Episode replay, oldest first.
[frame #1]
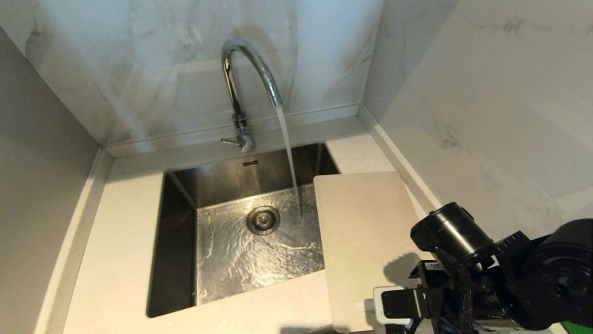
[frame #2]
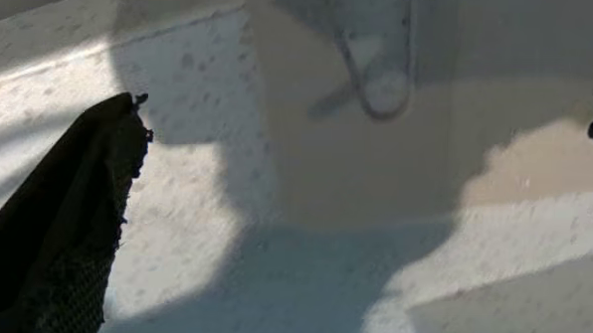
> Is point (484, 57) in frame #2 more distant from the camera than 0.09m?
yes
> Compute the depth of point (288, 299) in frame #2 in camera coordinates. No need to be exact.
It's 0.28m away.
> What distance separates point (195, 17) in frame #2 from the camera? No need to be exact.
0.19m from the camera.
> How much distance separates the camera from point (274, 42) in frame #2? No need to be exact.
0.19m, roughly.
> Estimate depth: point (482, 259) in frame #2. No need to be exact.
Somewhere near 0.27m.
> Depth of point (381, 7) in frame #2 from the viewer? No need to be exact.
Somewhere near 0.19m.
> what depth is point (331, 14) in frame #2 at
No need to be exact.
About 0.19m from the camera.
